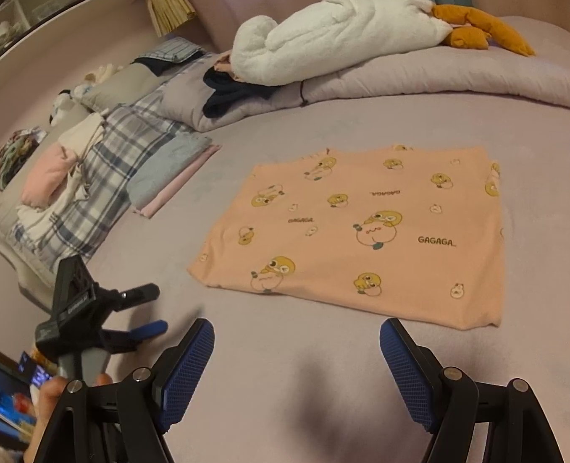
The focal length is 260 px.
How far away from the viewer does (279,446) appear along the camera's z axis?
0.127m

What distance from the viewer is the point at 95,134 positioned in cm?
59.0

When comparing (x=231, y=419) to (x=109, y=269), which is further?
(x=109, y=269)

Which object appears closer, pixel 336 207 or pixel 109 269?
pixel 336 207

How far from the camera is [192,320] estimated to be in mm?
239

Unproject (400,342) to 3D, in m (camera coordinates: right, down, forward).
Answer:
(0.044, 0.042, 0.085)

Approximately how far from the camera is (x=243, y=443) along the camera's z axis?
13.6cm

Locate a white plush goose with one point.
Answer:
(342, 28)

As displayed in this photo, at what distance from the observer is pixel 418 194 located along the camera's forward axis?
8.18 inches

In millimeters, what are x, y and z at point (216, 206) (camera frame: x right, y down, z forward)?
(-103, -38, 375)

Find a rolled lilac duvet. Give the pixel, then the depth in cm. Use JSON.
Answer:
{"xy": [447, 79], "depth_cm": 31.0}

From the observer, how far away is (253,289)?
221 millimetres

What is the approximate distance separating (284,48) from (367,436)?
0.555m

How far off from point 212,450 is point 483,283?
23.4cm

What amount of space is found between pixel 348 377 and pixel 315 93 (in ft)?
1.675

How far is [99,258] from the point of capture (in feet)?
1.676

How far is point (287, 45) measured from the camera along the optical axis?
395 mm

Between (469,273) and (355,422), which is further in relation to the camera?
(469,273)

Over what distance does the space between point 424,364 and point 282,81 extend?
0.537 meters

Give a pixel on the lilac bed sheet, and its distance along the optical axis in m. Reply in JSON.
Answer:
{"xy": [300, 406], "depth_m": 0.144}
